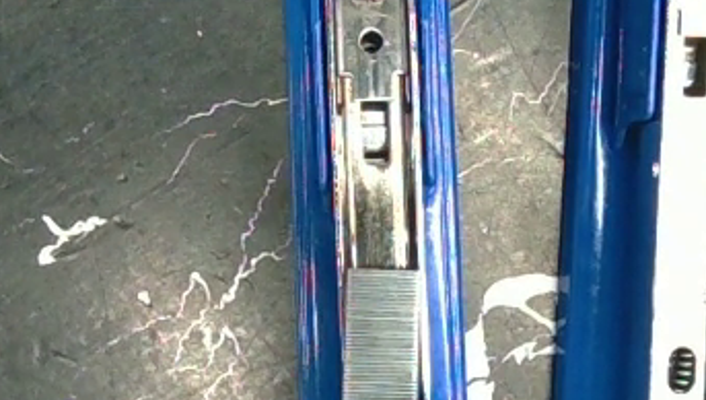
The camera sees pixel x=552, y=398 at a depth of 18.7cm.
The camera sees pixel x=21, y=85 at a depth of 18.8cm.
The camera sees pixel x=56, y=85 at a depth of 18.8cm.
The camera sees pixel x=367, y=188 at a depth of 15.5cm.
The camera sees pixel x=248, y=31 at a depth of 18.7cm.
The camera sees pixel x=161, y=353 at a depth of 18.8cm.
